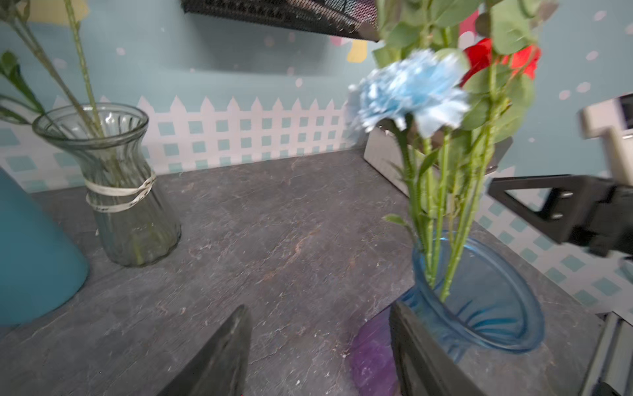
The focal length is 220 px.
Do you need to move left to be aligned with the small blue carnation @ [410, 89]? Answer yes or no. no
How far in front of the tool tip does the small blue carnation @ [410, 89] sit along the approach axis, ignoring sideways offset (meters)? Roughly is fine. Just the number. 0.06
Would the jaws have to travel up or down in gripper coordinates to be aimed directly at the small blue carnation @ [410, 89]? up
